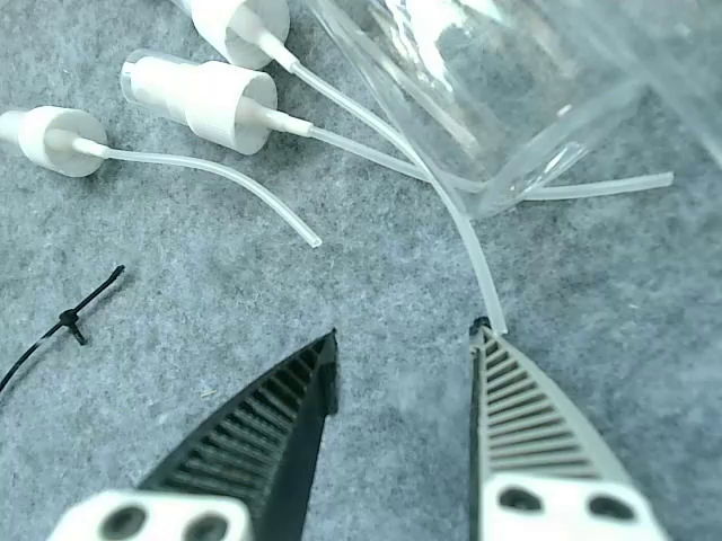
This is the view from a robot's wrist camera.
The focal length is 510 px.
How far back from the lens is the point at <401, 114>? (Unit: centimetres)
13.2 centimetres
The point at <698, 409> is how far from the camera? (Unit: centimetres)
10.8 centimetres
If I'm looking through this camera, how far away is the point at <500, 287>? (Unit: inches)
4.9 inches
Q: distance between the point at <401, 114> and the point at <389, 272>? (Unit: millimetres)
41 millimetres
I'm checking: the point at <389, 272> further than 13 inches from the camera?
no
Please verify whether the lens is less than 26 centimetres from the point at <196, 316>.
yes
